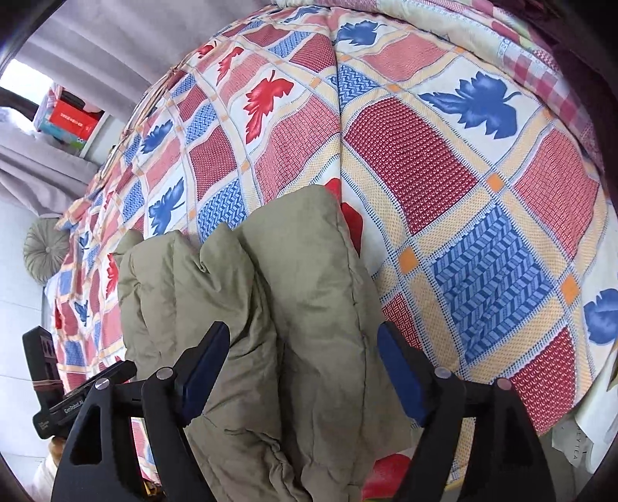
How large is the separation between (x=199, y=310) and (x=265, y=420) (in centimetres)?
8.3

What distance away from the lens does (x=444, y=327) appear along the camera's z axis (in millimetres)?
159

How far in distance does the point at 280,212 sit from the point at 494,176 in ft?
0.68

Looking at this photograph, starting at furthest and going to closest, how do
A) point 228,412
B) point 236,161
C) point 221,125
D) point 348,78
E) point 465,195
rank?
point 221,125 > point 236,161 > point 348,78 > point 465,195 > point 228,412

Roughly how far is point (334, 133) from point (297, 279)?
0.19 m

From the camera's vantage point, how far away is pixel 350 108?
0.24m

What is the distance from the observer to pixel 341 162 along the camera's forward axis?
239mm

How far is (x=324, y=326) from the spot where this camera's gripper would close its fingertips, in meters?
0.01

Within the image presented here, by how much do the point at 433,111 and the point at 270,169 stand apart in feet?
0.72

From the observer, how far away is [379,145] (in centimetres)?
20.9

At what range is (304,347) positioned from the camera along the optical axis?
0.442 ft

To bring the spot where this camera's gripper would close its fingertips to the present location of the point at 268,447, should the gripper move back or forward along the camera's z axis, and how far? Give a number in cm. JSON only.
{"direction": "back", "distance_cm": 2.2}

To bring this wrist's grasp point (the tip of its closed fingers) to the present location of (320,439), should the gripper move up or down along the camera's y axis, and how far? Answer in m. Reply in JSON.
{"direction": "down", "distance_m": 0.063}

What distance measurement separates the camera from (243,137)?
356 mm

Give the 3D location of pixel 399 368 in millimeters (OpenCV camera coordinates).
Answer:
(38, 41, 80)

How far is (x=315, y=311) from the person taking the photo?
0.13m

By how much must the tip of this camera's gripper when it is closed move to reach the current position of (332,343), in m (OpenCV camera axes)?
(0.015, 0.008, -0.004)

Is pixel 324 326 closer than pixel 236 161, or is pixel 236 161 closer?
pixel 324 326

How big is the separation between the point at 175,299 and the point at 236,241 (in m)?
0.07

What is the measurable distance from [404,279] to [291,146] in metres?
0.21

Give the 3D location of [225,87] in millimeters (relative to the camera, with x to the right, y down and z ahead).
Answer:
(-181, -410, 420)

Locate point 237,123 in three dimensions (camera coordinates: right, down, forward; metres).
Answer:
(-0.120, -0.256, 0.370)

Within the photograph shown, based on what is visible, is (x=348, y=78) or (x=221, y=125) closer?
(x=348, y=78)

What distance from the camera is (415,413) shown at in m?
0.06

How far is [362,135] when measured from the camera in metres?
0.22

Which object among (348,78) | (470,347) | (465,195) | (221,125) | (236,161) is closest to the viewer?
(470,347)

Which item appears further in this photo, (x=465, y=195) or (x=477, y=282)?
(x=465, y=195)
